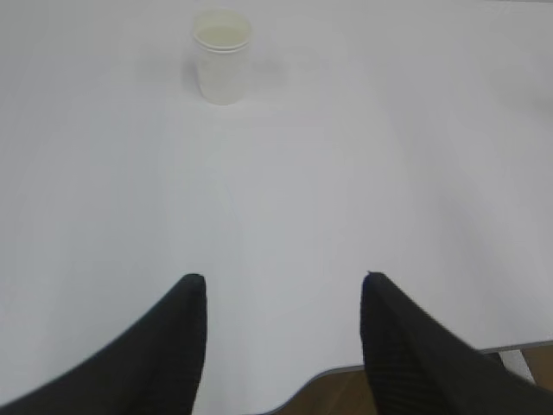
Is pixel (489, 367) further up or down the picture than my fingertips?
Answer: down
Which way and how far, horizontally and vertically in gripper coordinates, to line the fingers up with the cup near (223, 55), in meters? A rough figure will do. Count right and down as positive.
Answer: [-0.06, -0.05]
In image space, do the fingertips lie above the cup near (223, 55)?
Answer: no
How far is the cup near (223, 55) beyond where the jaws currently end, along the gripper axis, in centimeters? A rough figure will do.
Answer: 37
